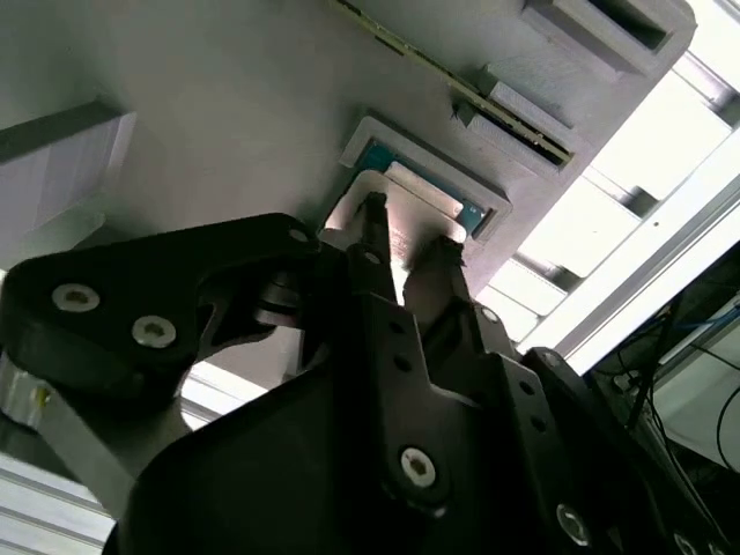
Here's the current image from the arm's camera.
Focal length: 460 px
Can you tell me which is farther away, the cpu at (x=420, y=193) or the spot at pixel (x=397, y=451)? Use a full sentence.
Looking at the cpu at (x=420, y=193) and the spot at pixel (x=397, y=451), the one further back is the cpu at (x=420, y=193).
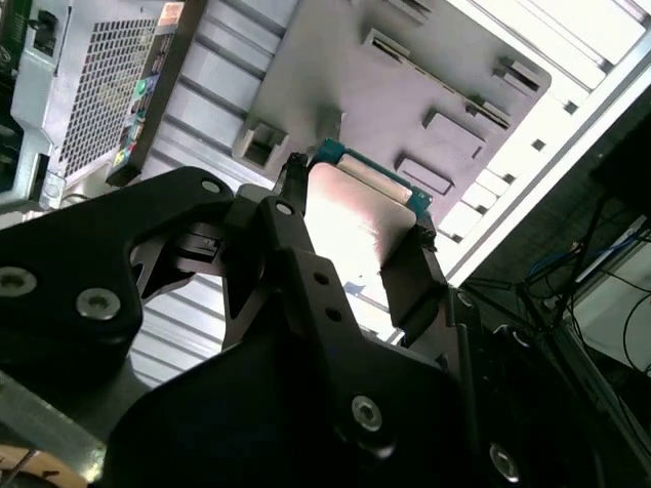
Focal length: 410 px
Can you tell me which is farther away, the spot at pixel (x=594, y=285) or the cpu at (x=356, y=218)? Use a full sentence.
Looking at the spot at pixel (x=594, y=285) and the cpu at (x=356, y=218), the one further back is the spot at pixel (x=594, y=285).
